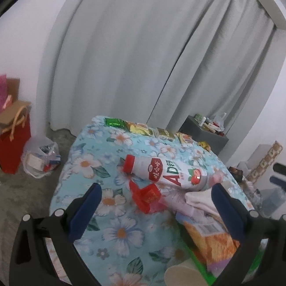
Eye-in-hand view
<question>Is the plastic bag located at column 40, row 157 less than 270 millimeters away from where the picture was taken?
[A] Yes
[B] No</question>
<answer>[B] No</answer>
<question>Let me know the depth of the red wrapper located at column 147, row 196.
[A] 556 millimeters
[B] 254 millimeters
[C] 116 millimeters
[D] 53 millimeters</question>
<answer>[B] 254 millimeters</answer>
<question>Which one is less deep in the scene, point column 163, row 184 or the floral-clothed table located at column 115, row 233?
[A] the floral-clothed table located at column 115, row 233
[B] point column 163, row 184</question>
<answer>[A] the floral-clothed table located at column 115, row 233</answer>
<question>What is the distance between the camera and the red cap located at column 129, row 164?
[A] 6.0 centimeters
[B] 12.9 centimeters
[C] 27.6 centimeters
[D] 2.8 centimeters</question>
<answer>[C] 27.6 centimeters</answer>
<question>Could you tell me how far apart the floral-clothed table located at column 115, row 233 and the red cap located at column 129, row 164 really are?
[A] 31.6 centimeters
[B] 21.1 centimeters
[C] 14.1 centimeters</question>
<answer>[C] 14.1 centimeters</answer>
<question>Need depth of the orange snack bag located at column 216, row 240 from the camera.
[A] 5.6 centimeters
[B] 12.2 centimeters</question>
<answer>[B] 12.2 centimeters</answer>
